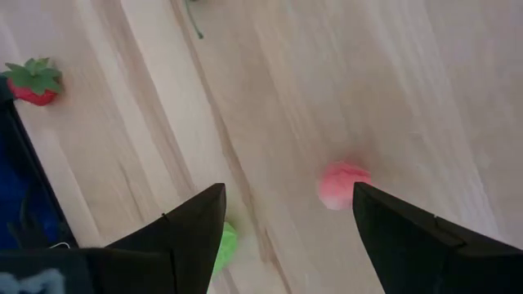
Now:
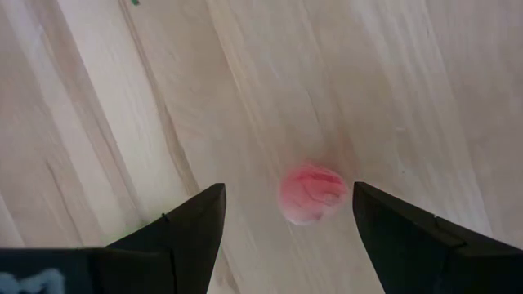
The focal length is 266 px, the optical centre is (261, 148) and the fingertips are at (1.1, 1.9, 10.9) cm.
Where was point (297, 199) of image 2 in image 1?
[332, 190]
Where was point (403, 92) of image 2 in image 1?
[416, 101]
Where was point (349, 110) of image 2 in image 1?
[373, 118]
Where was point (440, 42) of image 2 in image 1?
[444, 57]
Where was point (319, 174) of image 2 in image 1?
[350, 169]
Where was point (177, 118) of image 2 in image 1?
[231, 126]
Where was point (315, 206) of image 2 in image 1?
[348, 195]
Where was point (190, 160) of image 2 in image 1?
[241, 160]
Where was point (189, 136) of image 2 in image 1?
[240, 141]
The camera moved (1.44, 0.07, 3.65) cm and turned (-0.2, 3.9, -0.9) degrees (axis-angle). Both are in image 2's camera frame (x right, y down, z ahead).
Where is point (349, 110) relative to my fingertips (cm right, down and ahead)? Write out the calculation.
In image 1: (373, 118)
Lens distortion: small
Corrected for the turn = (373, 118) rotated by (0.2, -3.9, 0.9) degrees = (353, 119)
Shift in y = 119 − 110 = 9 px, too small to triangulate
Depth by eye ≈ 12.7 cm
Right of the camera = (x − centre x) × depth ÷ focal length = (349 − 261) × 12.7 ÷ 266 = 4.2 cm
Down from the camera = (y − centre y) × depth ÷ focal length = (110 − 148) × 12.7 ÷ 266 = -1.8 cm
Offset = (right, down, depth) − fingertips = (4.2, -1.8, 12.7) − (1.1, 1.9, 10.9) = (3.1, -3.7, 1.8) cm
Between the fingers? no
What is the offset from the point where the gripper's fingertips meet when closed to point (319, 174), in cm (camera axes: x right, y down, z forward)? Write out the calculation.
In image 1: (350, 169)
Lens distortion: small, but the parallax is too slight for a reliable depth
Depth by eye ≈ 12.0 cm
Right of the camera = (x − centre x) × depth ÷ focal length = (319 − 261) × 12.0 ÷ 266 = 2.6 cm
Down from the camera = (y − centre y) × depth ÷ focal length = (174 − 148) × 12.0 ÷ 266 = 1.2 cm
Offset = (right, down, depth) − fingertips = (2.6, 1.2, 12.0) − (1.1, 1.9, 10.9) = (1.5, -0.7, 1.1) cm
Between the fingers? maybe
